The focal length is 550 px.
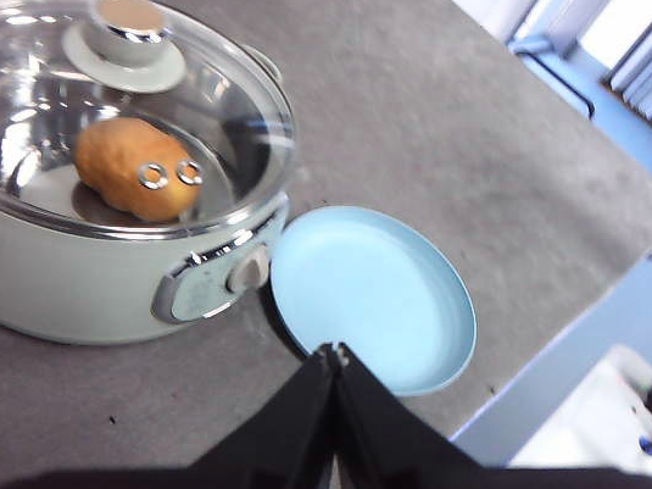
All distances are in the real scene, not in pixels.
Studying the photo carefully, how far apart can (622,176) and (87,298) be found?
81.7 centimetres

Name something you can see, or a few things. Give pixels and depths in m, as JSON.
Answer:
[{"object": "orange-brown potato", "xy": [135, 170], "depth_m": 0.375}]

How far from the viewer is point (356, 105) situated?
2.356 feet

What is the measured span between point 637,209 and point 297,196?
1.786ft

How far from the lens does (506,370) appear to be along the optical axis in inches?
20.32

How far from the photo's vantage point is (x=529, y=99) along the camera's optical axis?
3.011 feet

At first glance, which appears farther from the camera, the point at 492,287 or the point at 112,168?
the point at 492,287

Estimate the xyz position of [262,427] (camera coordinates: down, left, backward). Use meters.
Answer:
(0.030, 0.010, -0.090)

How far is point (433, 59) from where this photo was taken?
88.3 centimetres

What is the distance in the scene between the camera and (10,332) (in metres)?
0.380

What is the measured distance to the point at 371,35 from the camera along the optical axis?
85.8 cm

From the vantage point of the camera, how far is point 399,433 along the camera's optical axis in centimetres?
8.7

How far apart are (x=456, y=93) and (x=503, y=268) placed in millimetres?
340

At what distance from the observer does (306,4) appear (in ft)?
2.778

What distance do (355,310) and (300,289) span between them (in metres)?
0.053

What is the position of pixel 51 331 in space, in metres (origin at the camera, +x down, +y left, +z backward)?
(0.054, 0.170, -0.348)

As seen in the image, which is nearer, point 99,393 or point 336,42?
point 99,393

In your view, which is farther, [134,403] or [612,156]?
[612,156]
